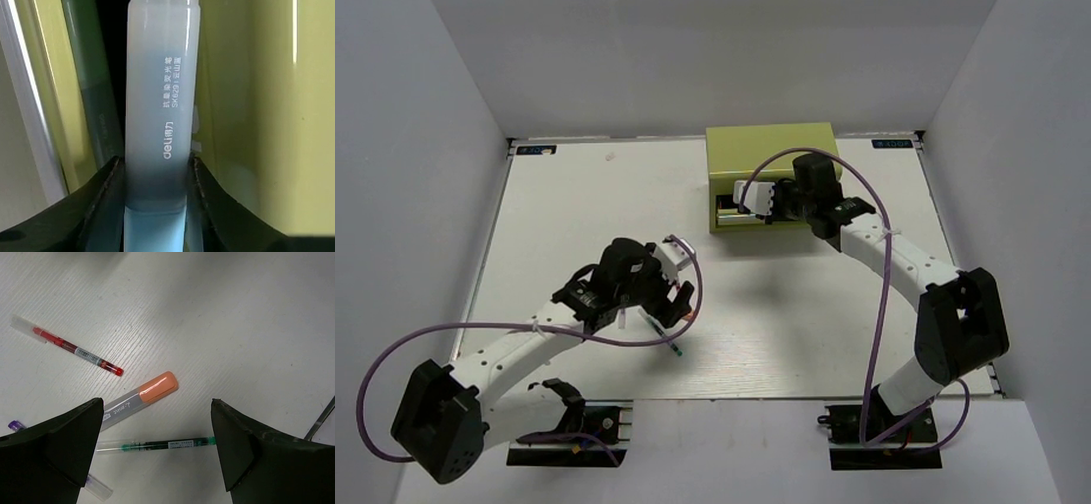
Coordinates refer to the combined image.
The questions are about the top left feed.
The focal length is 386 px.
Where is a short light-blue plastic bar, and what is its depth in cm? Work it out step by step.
Location: (160, 175)
Opposite edges: (126, 142), (190, 144)
Size in pixels = √((190 - 126)² + (144 - 142)²) = 64 px
True size ≈ 2.2 cm
Depth = focal length · true size / size in pixels = 386 · 2.2 / 64 = 13.3 cm
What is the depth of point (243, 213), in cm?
9.1
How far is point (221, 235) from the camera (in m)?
0.074
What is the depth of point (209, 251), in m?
0.062
